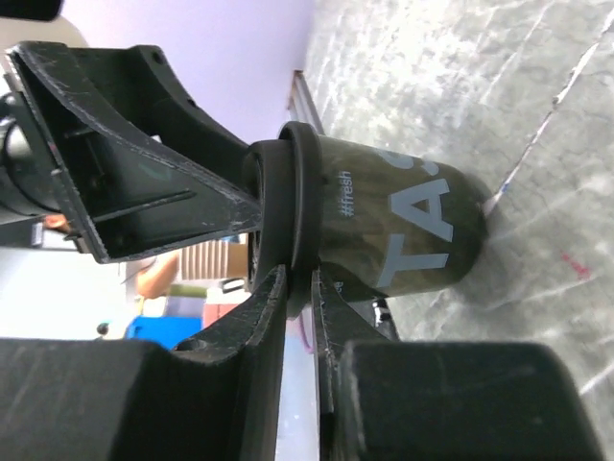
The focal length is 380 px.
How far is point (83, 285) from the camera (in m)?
2.565
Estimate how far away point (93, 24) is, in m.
0.560
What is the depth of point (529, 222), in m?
0.155
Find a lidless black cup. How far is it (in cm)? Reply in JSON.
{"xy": [404, 221], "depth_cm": 15.7}
